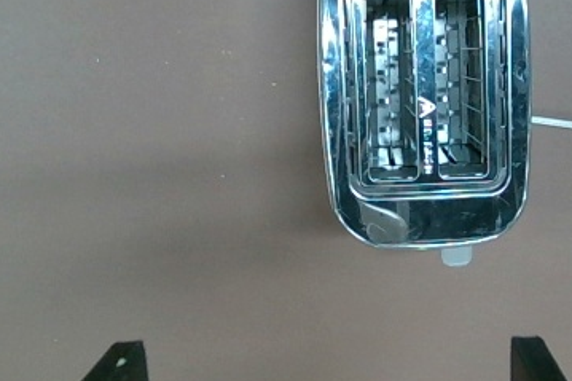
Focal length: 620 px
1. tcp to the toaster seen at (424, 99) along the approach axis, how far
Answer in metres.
0.295
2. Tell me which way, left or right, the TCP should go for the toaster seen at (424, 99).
right
